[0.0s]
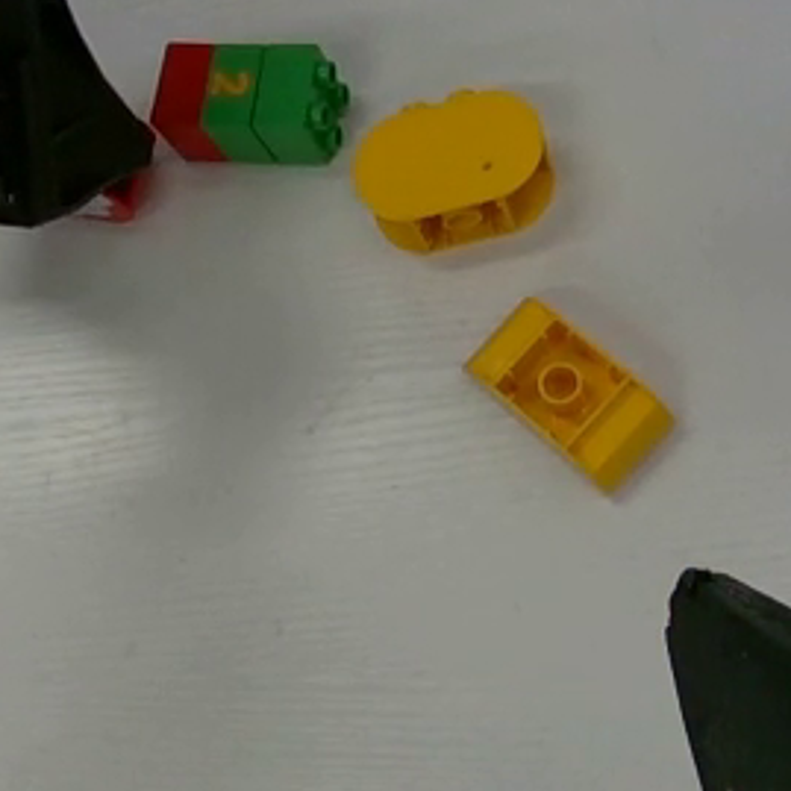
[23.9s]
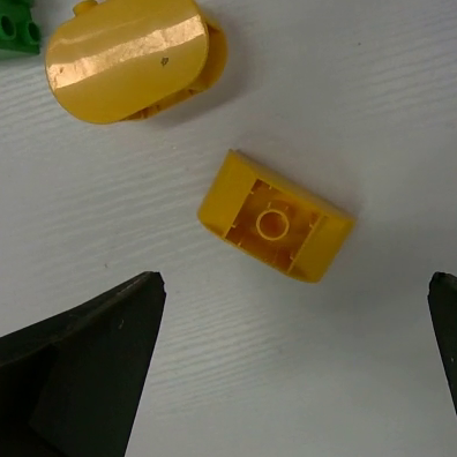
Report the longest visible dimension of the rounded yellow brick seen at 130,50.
I'd guess 6.2 centimeters.

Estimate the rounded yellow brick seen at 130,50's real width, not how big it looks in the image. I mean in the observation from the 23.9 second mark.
Close to 3.8 centimeters.

